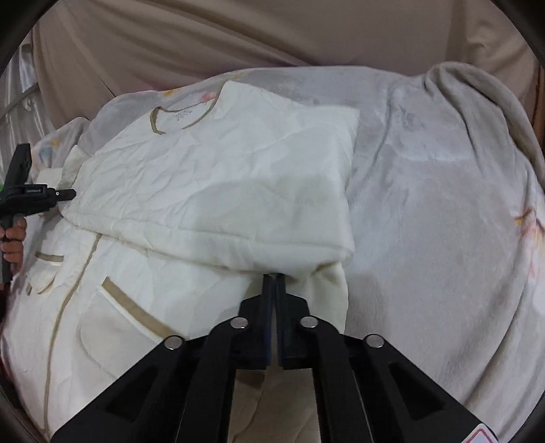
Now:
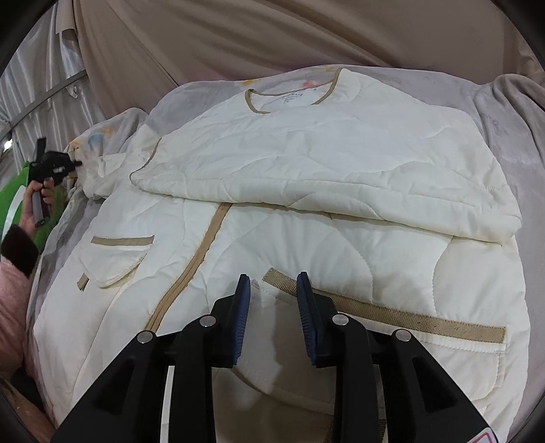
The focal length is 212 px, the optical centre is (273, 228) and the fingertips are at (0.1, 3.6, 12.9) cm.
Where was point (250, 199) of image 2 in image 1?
[106, 232]
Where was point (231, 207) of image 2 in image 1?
[101, 236]
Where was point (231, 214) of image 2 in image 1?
[100, 241]
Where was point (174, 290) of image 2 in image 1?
[69, 295]
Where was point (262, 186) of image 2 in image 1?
[110, 223]
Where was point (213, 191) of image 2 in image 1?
[89, 225]
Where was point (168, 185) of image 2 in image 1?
[72, 216]
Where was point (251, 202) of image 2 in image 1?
[107, 234]
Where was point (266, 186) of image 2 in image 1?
[111, 223]
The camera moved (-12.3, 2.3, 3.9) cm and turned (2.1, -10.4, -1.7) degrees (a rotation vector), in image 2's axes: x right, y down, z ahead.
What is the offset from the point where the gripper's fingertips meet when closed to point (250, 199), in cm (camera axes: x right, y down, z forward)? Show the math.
In image 1: (106, 232)
Lens distortion: too large to triangulate
Estimated depth ≈ 16.2 cm
Right of the camera = (x − centre x) × depth / focal length = (250 − 273) × 16.2 / 212 = -1.8 cm
Down from the camera = (y − centre y) × depth / focal length = (199 − 228) × 16.2 / 212 = -2.2 cm
Offset = (right, down, depth) − fingertips = (-1.8, -2.2, 16.2) − (0.1, 3.6, 12.9) = (-1.9, -5.8, 3.3) cm
Would closing now pinch that exact spot? no
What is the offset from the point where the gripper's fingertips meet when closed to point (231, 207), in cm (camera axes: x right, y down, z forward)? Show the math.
In image 1: (101, 236)
Lens distortion: too large to triangulate
Estimated depth ≈ 17.5 cm
Right of the camera = (x − centre x) × depth / focal length = (231 − 273) × 17.5 / 212 = -3.5 cm
Down from the camera = (y − centre y) × depth / focal length = (207 − 228) × 17.5 / 212 = -1.7 cm
Offset = (right, down, depth) − fingertips = (-3.5, -1.7, 17.5) − (0.1, 3.6, 12.9) = (-3.6, -5.3, 4.6) cm
Would closing now pinch that exact spot? no
